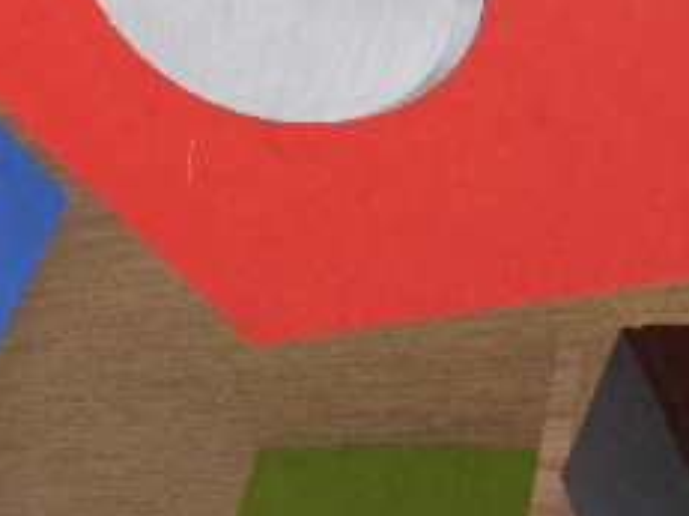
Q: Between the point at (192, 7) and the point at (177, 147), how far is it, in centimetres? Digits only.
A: 21.5
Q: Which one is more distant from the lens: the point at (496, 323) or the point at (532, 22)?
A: point at (496, 323)
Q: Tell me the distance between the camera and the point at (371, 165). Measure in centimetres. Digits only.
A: 39.5
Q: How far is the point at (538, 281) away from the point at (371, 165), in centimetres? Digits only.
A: 7.8
